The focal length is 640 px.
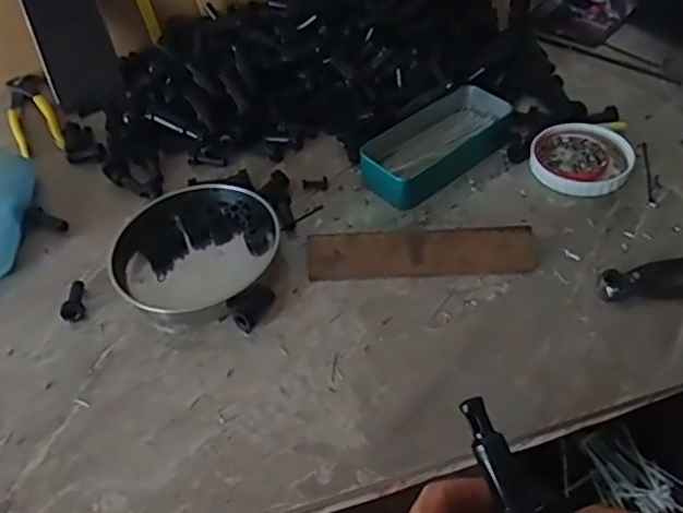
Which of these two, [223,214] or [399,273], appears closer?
[399,273]

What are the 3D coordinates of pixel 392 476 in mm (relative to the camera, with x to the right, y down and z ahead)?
(33, 143, 421)

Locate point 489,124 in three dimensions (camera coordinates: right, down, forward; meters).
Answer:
(0.148, -0.131, 0.645)

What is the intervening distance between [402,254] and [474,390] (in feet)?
0.418

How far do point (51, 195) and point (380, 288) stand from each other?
34.5 cm

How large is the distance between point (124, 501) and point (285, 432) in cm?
11.2

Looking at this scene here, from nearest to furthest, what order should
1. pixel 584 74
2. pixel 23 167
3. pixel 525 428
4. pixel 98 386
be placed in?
pixel 525 428 < pixel 98 386 < pixel 23 167 < pixel 584 74

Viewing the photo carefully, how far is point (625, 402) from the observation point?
1.443 ft

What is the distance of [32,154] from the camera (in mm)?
692

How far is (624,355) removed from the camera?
468mm

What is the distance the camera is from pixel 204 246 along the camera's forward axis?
0.586 metres

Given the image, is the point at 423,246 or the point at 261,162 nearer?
the point at 423,246

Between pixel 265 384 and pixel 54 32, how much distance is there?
508mm

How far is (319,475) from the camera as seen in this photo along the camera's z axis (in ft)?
1.386

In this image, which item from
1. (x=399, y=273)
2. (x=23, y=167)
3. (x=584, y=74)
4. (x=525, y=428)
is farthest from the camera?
(x=584, y=74)

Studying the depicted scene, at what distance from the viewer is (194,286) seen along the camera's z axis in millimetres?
545

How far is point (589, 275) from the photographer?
52.2 centimetres

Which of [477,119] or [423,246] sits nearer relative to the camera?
[423,246]

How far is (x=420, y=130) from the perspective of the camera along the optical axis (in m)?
0.649

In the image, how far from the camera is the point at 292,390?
0.467m

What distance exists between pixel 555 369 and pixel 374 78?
0.358 metres

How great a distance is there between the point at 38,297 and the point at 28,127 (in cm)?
27.5

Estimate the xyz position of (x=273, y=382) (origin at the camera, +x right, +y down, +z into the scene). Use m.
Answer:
(-0.050, 0.092, 0.472)
